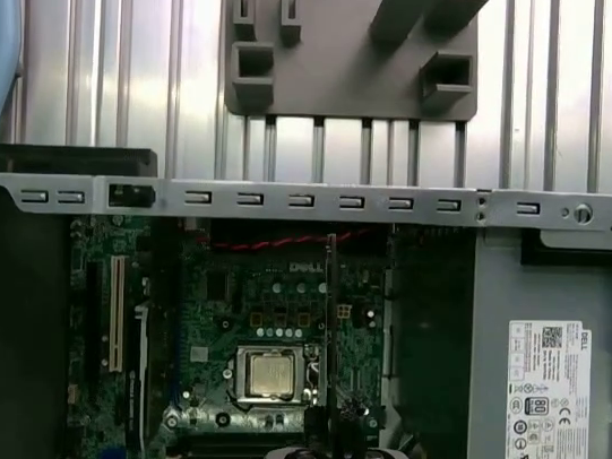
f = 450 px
Between the power supply seen at <548, 389> and the motherboard seen at <226, 299>, the nearer to the camera turns out to be the power supply.
Along the camera's viewing axis, the surface at <309, 312> is 35 cm out.
As the crow flies, the power supply seen at <548, 389> to the motherboard seen at <226, 299> is 23 cm.
The depth of the surface at <460, 10> is 35 cm.
